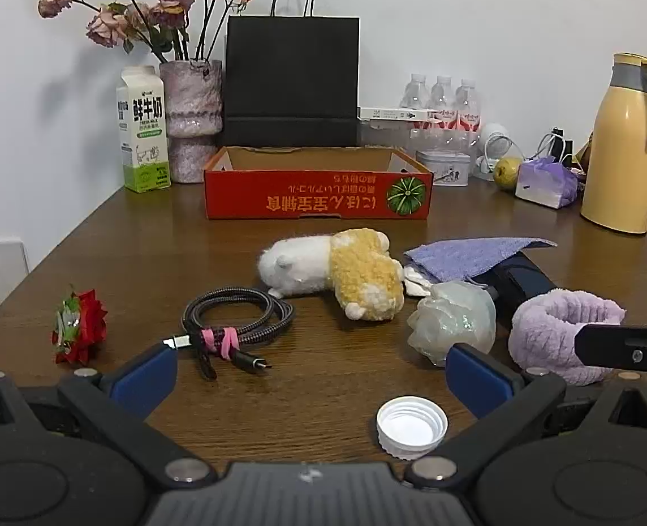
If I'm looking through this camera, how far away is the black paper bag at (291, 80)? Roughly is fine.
74cm
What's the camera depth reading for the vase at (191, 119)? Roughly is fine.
72cm
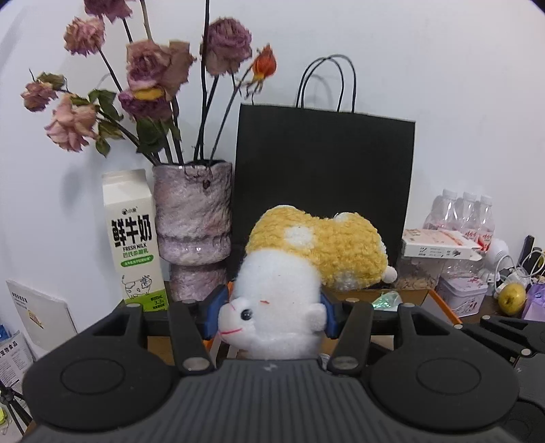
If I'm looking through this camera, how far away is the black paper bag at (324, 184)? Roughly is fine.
34cm
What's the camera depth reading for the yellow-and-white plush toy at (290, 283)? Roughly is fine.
13cm
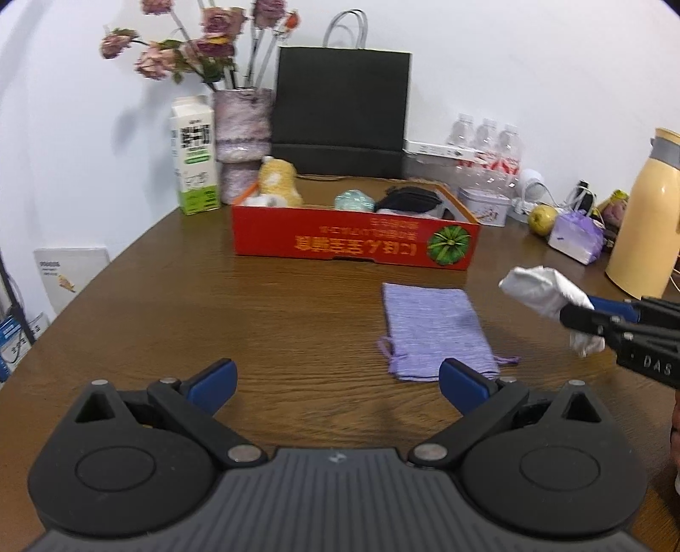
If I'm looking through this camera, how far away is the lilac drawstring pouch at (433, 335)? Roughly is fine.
29cm
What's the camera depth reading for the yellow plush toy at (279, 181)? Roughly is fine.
46cm
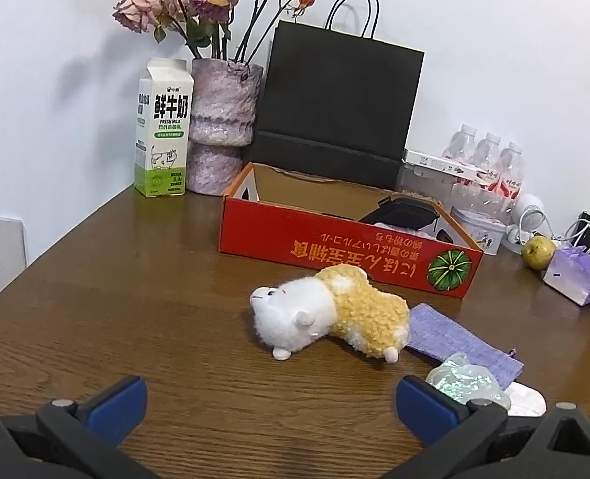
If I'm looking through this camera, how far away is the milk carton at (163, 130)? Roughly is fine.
59cm
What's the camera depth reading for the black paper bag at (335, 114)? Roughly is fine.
64cm
